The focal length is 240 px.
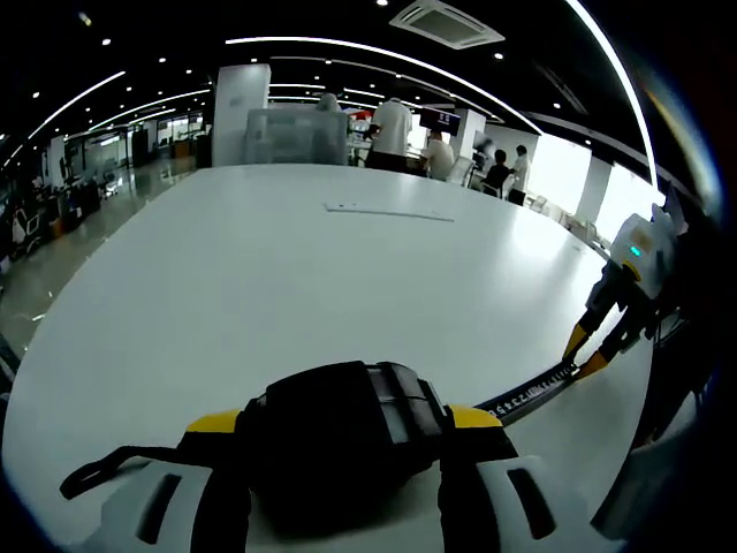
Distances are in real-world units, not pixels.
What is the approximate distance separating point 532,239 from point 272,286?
0.65 m

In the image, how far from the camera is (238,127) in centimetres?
323.7

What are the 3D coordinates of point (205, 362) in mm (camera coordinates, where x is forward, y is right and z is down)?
(147, -112, 54)

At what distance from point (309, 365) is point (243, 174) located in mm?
624

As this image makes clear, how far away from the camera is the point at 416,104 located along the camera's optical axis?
492.4 centimetres

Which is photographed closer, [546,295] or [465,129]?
[546,295]

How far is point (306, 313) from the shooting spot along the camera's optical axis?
0.668 ft

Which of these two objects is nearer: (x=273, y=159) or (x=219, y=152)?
(x=273, y=159)

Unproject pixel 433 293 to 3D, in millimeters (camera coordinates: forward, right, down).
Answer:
(254, 80, 5)

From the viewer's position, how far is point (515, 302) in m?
0.27

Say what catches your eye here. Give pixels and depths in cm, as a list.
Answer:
- blade [532, 398]: 15.4 cm
- black tape measure case [347, 432]: 6.1 cm

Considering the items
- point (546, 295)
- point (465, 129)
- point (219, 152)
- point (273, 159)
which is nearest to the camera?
point (546, 295)

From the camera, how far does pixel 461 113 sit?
4.39 meters

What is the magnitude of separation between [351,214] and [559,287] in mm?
400

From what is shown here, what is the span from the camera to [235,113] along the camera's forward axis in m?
3.07

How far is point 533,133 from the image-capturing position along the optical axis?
12.816 feet

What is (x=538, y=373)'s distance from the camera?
0.18 meters

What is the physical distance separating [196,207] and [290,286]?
1.013ft
